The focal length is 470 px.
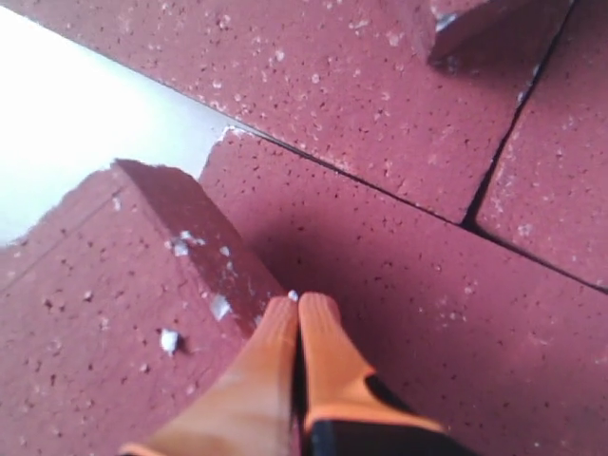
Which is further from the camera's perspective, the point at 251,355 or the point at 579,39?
the point at 579,39

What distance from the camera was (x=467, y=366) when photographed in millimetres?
195

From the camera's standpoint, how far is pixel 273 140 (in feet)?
0.694

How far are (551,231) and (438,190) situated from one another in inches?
1.82

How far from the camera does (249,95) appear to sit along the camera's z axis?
20.7 centimetres

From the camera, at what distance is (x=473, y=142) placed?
194mm

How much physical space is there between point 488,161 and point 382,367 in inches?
3.83

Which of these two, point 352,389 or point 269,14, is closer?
point 352,389

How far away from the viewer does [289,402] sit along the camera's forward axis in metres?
0.073

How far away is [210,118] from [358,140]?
0.325ft

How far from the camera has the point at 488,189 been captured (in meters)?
0.194

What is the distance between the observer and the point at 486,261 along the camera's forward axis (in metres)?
0.192

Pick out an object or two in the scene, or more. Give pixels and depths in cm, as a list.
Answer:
- flat brick [427, 313]: 19.7 cm

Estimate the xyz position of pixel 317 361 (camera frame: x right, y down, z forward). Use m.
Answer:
(0.003, 0.028, 0.085)

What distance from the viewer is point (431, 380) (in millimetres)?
198

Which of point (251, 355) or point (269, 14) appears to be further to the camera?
point (269, 14)

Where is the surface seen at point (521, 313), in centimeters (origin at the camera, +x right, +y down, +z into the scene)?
(8.8, 4.3, 19.1)

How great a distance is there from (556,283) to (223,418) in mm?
165
